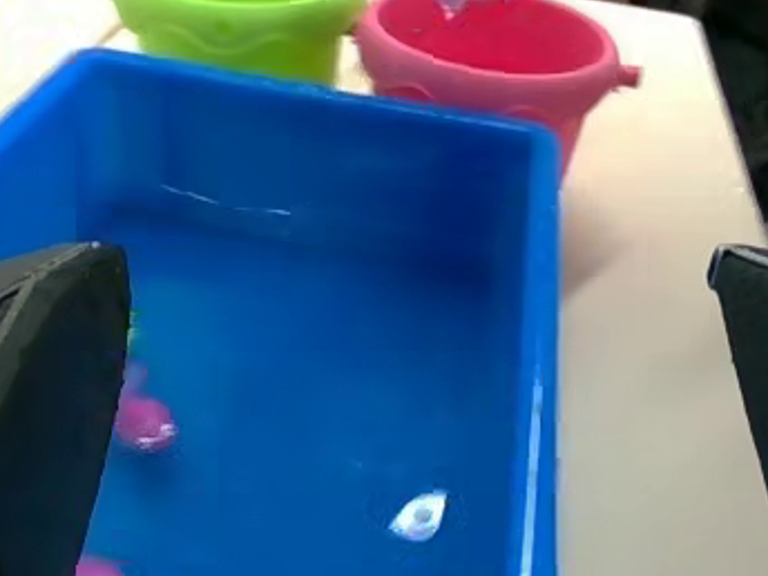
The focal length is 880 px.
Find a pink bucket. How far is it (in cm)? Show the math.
Location: (519, 56)
Edge pixels: (371, 6), (594, 101)
Size in pixels = sqrt((594 - 371)^2 + (101 - 6)^2) = 242 px
Physical size: about 10.5 cm
Distance from the camera = focal length * physical size / size in pixels = 880 * 10.5 / 242 = 38.2 cm
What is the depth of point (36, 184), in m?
0.307
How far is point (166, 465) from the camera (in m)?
0.265
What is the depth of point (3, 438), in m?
0.062
